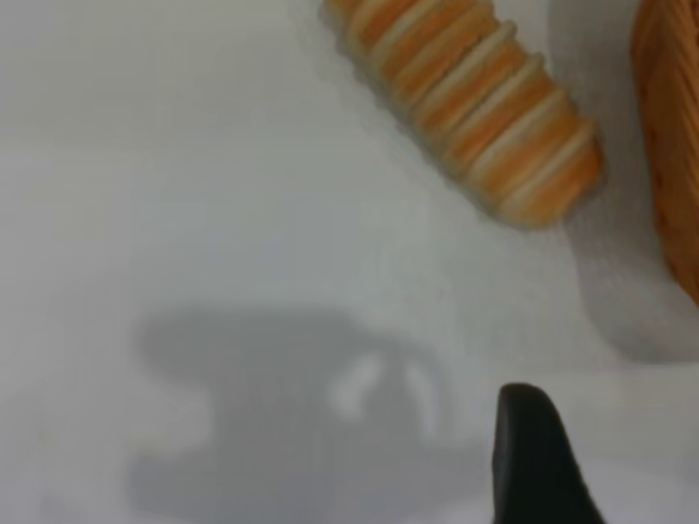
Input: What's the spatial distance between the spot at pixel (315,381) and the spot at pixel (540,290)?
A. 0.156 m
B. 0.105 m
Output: B
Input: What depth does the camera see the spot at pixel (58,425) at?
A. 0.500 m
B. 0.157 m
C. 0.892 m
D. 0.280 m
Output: D
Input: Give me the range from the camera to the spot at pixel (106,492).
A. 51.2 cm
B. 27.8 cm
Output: B
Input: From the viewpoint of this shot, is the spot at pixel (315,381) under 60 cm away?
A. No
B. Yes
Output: B
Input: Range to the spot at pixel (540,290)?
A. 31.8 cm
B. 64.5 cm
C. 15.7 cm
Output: A
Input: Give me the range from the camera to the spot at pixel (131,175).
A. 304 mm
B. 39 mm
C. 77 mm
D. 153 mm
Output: A
